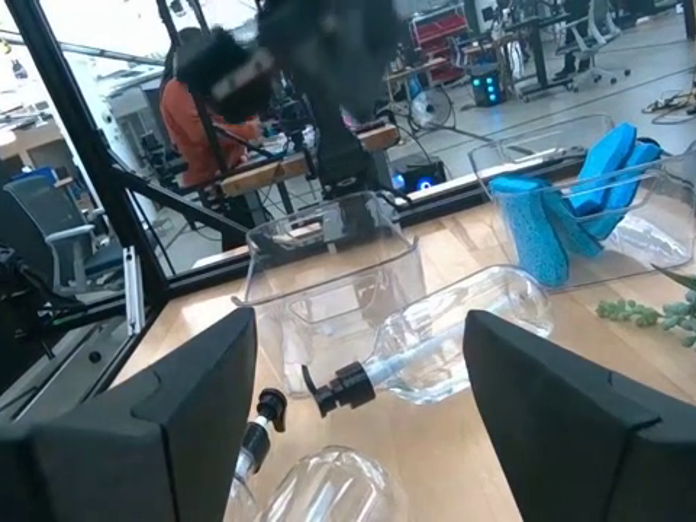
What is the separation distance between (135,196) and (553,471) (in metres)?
0.82

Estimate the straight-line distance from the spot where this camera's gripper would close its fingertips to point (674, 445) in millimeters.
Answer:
64

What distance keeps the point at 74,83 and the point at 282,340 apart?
0.57 metres

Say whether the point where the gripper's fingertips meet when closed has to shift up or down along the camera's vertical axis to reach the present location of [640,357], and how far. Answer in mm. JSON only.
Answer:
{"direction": "down", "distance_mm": 52}

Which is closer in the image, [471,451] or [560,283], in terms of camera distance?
[471,451]

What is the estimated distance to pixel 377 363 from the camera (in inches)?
13.81

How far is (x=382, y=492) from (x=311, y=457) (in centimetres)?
6.5

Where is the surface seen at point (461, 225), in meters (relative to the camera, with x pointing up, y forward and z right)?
(0.054, 0.726, 0.172)

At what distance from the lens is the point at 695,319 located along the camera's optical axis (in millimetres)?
337

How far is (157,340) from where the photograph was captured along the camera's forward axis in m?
0.67

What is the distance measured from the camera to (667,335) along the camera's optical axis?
1.198 ft

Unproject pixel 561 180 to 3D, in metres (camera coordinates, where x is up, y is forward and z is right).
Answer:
(0.129, 0.769, 0.340)

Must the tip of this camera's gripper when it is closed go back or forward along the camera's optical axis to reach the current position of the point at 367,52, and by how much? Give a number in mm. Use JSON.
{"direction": "forward", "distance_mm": 156}

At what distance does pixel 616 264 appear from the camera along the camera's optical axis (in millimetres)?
466

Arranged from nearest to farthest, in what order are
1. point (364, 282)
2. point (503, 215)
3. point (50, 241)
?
point (364, 282) < point (503, 215) < point (50, 241)

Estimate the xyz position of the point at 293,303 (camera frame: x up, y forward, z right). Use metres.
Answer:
(-0.036, 0.396, -0.047)

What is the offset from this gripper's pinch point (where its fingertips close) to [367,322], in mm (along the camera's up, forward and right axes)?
(-35, 298, 14)

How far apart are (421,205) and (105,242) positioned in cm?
354.4

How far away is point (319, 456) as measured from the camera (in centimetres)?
33.7

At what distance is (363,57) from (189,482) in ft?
0.83

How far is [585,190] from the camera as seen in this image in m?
0.49

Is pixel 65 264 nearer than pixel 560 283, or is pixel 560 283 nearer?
pixel 560 283

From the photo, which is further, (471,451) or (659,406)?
(471,451)

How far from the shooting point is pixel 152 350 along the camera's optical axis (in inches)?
25.34

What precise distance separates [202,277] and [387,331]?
536 millimetres

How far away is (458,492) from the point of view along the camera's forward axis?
288mm

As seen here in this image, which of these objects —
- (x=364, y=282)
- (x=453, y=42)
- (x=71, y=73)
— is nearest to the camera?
(x=364, y=282)
